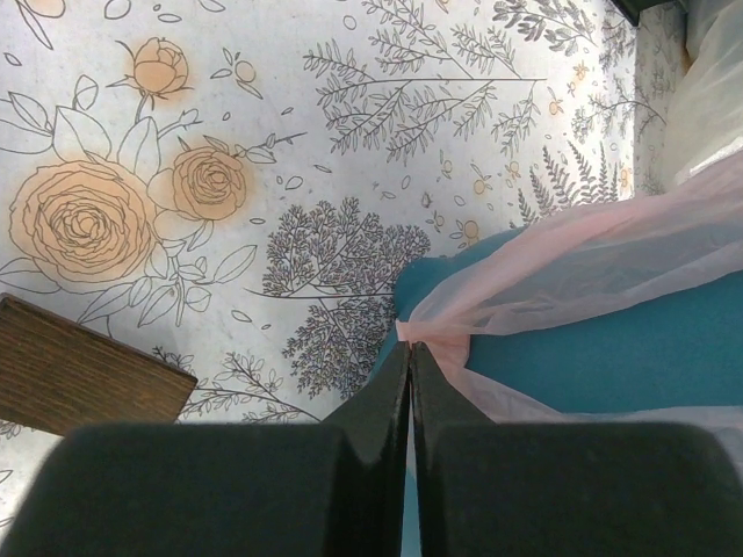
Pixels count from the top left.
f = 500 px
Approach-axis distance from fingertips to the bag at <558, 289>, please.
Roughly 1.6 centimeters ahead of the tips.
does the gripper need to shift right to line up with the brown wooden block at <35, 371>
no
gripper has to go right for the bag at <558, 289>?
yes
